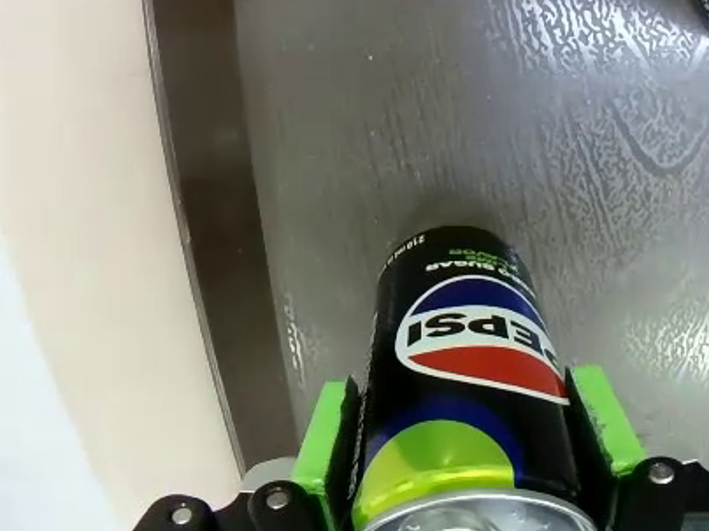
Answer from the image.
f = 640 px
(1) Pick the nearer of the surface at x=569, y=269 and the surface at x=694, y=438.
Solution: The surface at x=569, y=269
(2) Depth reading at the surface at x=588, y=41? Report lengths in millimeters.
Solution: Around 173 millimetres
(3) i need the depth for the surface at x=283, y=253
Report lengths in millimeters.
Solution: Around 216 millimetres
